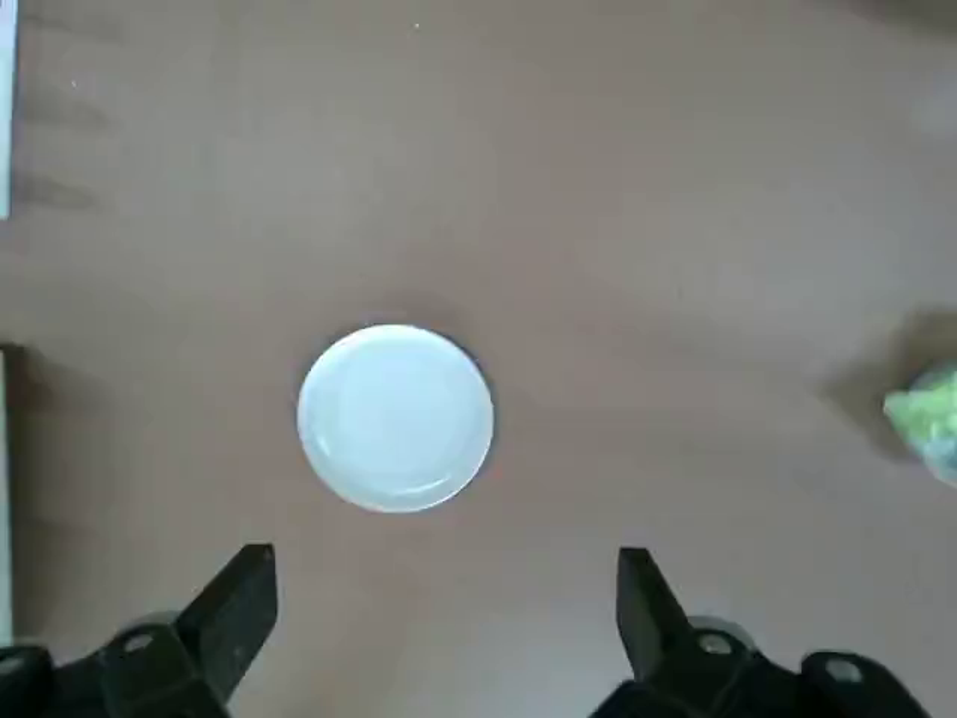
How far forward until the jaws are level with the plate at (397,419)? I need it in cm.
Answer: It's 40.4 cm.
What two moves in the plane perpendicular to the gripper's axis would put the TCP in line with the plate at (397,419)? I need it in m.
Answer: Shift 0.080 m to the left and 0.052 m down.
